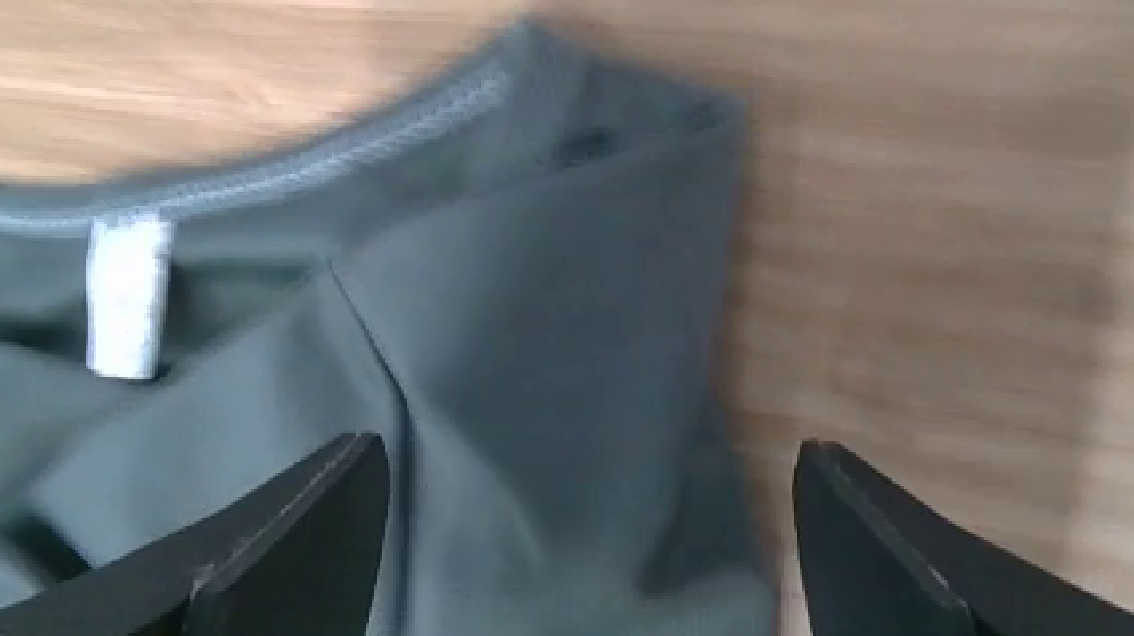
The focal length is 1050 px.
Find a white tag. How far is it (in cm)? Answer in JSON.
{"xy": [127, 247], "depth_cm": 20.9}
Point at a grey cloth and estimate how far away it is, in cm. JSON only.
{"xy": [477, 273], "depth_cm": 16.5}
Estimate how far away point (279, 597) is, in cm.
10.2
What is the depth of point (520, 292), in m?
0.164
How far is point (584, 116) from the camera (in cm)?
16.0
